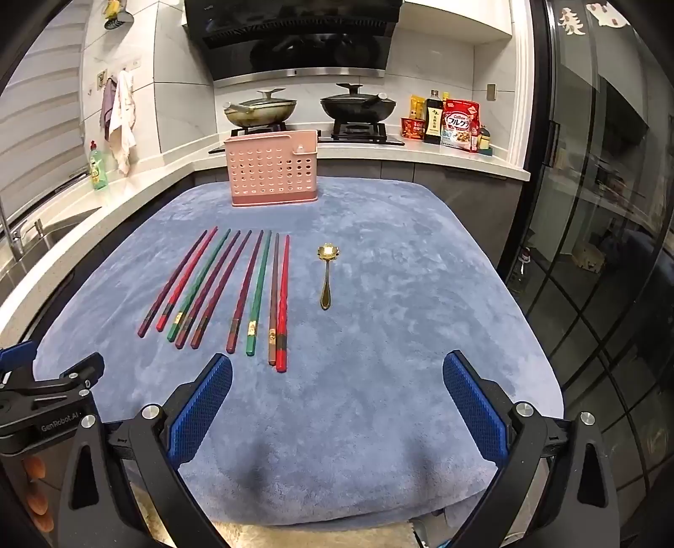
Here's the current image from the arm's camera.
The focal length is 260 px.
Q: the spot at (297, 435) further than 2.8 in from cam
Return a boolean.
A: true
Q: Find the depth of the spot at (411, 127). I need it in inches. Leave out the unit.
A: 42.1
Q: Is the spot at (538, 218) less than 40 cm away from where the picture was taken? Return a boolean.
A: false
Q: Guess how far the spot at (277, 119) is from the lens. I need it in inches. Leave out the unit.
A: 35.7
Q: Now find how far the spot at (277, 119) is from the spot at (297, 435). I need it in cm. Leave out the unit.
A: 110.7
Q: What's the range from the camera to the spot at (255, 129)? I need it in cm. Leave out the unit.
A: 95.4
